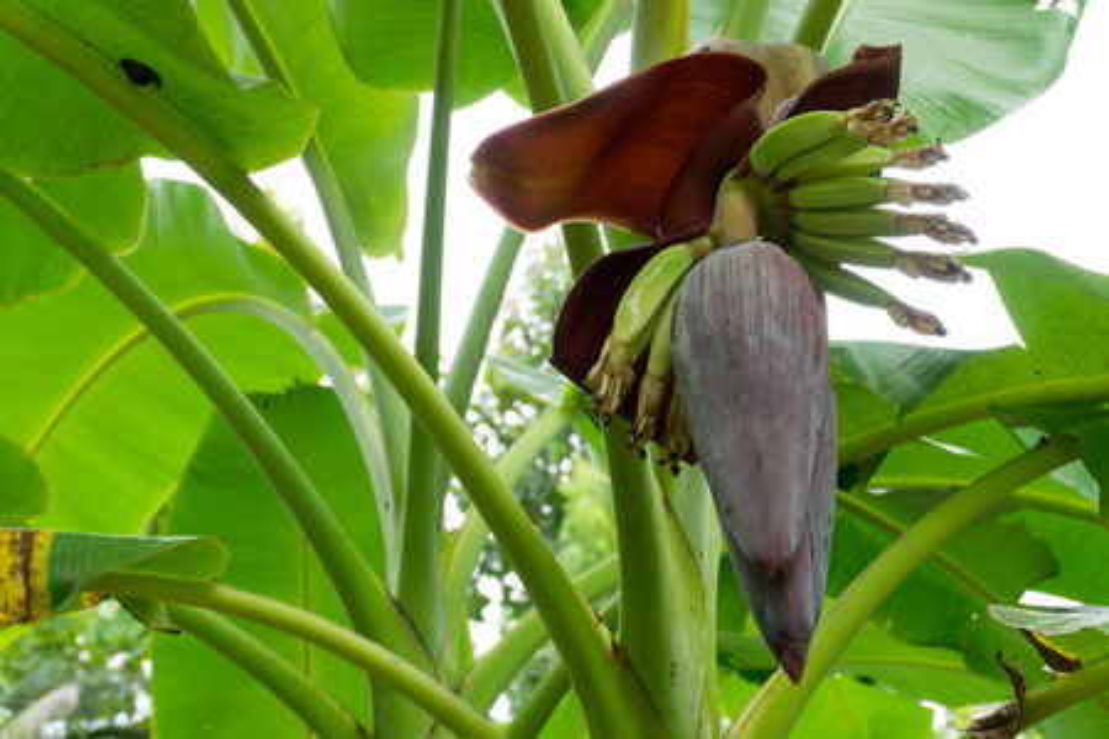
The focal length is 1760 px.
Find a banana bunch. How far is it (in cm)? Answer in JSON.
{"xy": [846, 203], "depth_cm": 103.5}
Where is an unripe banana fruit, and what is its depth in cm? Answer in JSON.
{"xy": [639, 323], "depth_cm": 97.1}
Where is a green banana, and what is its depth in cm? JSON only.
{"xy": [881, 225], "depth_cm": 102.2}
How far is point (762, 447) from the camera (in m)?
0.885
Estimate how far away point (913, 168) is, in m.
1.014
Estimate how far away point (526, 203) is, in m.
1.080
